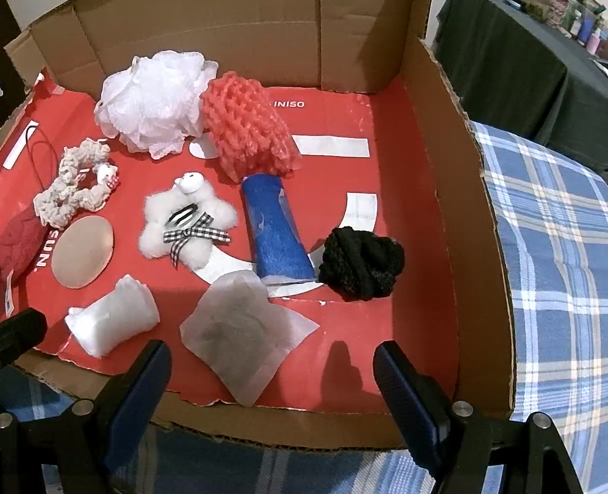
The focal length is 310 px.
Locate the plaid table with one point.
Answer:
[572, 254]

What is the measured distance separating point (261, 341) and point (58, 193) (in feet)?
0.585

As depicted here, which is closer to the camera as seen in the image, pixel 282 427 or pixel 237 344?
pixel 282 427

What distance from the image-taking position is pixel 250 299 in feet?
0.473

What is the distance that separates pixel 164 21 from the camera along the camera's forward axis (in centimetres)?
18.6

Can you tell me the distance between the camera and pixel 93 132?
0.786 ft

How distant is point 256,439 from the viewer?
94 mm

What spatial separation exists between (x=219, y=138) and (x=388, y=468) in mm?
207

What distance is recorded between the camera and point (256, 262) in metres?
0.161

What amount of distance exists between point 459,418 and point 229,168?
17.5 centimetres

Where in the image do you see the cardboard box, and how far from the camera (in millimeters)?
(463, 184), 127 millimeters

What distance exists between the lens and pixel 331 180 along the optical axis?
0.204 metres

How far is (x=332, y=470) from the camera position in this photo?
11.9cm

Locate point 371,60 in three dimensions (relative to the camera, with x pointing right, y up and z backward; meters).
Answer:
(0.060, 0.155, -0.219)

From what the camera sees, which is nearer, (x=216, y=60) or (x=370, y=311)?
(x=370, y=311)

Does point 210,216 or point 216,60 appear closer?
point 210,216

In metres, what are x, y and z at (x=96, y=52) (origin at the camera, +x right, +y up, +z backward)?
(-0.188, 0.191, -0.198)

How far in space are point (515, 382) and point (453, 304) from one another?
0.053 meters

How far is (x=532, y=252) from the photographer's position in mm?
180
